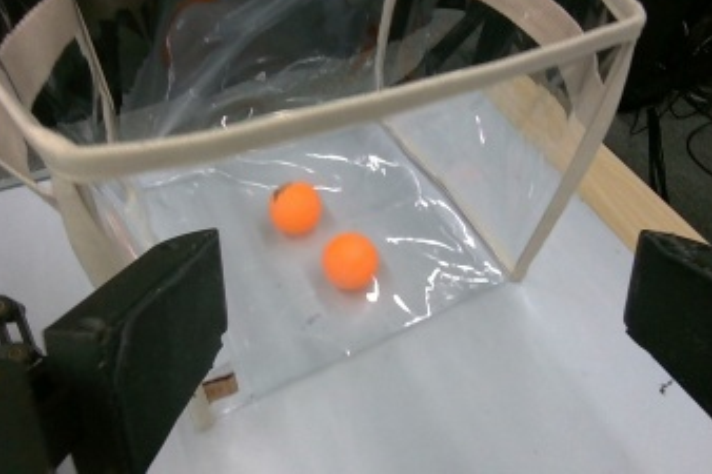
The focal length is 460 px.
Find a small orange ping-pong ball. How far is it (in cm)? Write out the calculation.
Pixel: (352, 253)
Edges: (350, 232), (350, 289)
Apparent span = 289 − 232 = 57 px
Physical span ≈ 4.1 cm
Distance = focal length × physical span ÷ apparent span = 460 × 4.1 ÷ 57 = 33.1 cm
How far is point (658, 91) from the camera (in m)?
1.486
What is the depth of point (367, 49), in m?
0.387
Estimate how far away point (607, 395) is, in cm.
31.1
